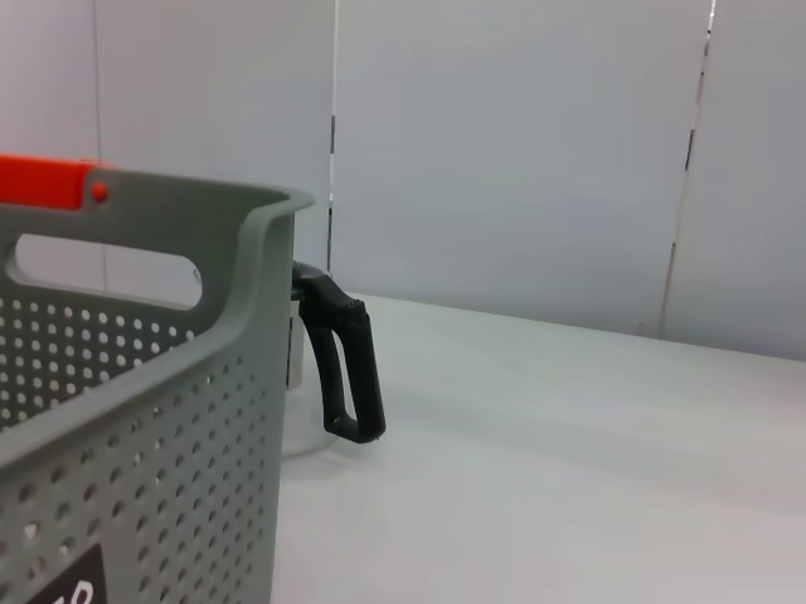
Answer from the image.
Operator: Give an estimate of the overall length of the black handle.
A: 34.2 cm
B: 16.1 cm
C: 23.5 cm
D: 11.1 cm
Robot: D
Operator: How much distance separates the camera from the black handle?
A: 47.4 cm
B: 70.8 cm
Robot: A
